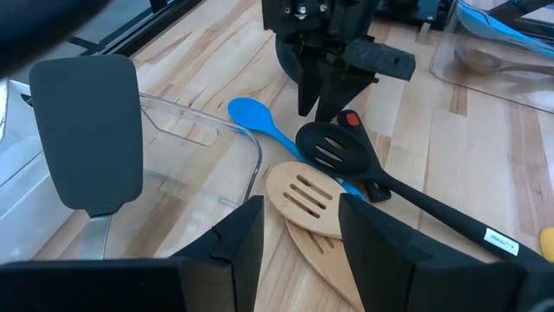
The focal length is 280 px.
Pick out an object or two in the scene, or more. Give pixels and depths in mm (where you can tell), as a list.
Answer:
- wooden slotted turner [302, 195]: 277 mm
- black spatula [86, 130]: 215 mm
- blue spoon [252, 113]: 346 mm
- clear tub [212, 142]

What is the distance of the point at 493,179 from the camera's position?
1.024 ft

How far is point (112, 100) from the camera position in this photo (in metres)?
0.217

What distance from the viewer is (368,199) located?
0.954 feet

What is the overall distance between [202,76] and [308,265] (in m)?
0.299

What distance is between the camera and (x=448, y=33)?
1.389 ft

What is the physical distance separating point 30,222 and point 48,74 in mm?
124

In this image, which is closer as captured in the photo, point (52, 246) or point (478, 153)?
point (52, 246)

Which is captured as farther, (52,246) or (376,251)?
(52,246)

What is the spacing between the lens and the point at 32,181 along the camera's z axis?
22.2cm

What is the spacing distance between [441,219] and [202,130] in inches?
10.96

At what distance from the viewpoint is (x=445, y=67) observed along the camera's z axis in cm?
43.2

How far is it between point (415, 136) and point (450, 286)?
1.102 feet

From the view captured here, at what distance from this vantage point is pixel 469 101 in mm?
390

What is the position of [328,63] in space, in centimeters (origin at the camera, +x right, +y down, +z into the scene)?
(4.7, -9.0, 26.5)

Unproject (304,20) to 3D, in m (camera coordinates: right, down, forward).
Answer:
(0.022, -0.121, 0.245)

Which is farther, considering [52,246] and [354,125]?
[354,125]

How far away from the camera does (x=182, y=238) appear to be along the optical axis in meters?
0.264
